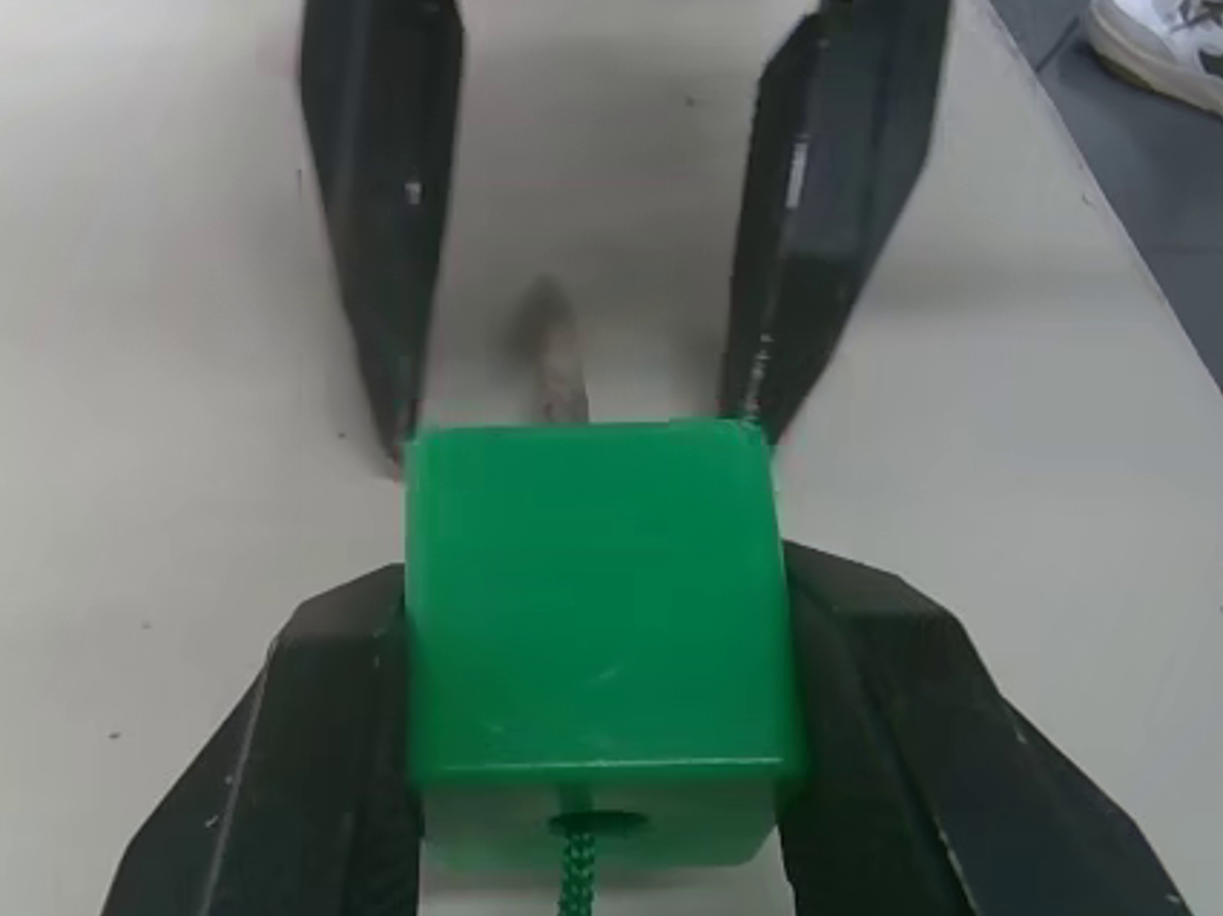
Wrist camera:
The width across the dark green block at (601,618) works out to 2.7 centimetres.
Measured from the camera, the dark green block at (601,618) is 8.2 centimetres away.
